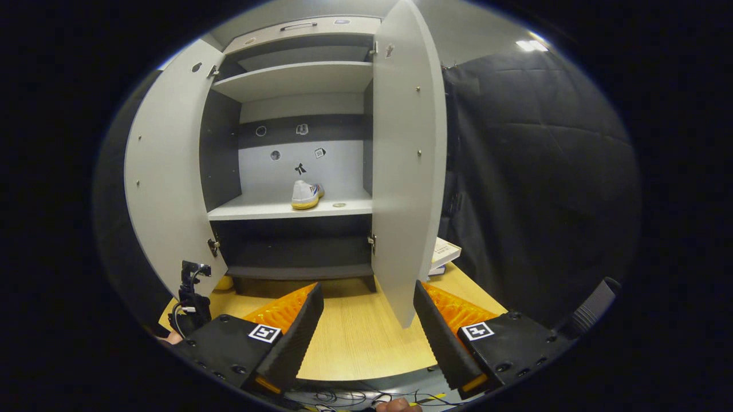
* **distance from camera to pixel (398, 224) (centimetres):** 28
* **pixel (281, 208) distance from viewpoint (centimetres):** 43
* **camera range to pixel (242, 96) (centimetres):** 42
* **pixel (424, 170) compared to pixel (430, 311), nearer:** pixel (430, 311)
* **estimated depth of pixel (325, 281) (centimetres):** 58
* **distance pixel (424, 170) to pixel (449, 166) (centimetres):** 91
